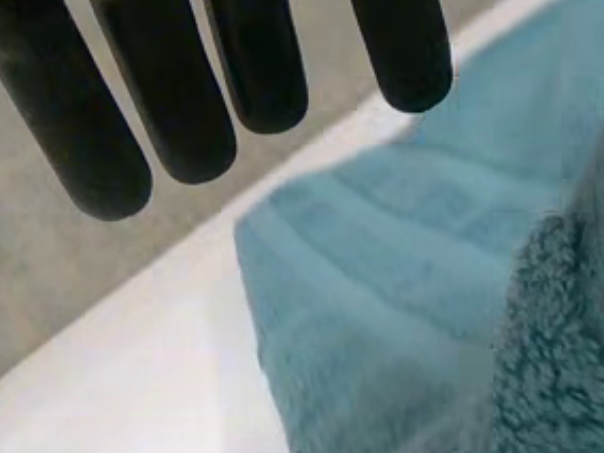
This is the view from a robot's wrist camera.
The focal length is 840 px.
[request] How far does the point at (26, 334) sit from the point at (517, 9)?
A. 45 centimeters
B. 90 centimeters
[reply] A
[request] 30 centimeters: is the point at (26, 334) farther than that from the camera?
A. Yes
B. No
[reply] A
[request] Find the distance between the point at (317, 41) and the point at (120, 279).
A. 24 centimeters
B. 15 centimeters
[reply] A
[request] What's the straight distance from the point at (209, 264) over to the point at (1, 409)?
A. 9 centimeters
B. 25 centimeters
C. 13 centimeters
D. 18 centimeters
[reply] D
[request] depth from camera for the point at (209, 264)
A. 100 centimeters
B. 55 centimeters
C. 181 centimeters
D. 327 centimeters
[reply] B
[request] The point at (211, 271) is it farther from camera than the point at (317, 41)?
A. Yes
B. No
[reply] B
[request] Tell me how far into the scene the point at (517, 9) sits, measured from the camera.
A. 20 centimeters
B. 63 centimeters
C. 43 centimeters
D. 29 centimeters
[reply] B
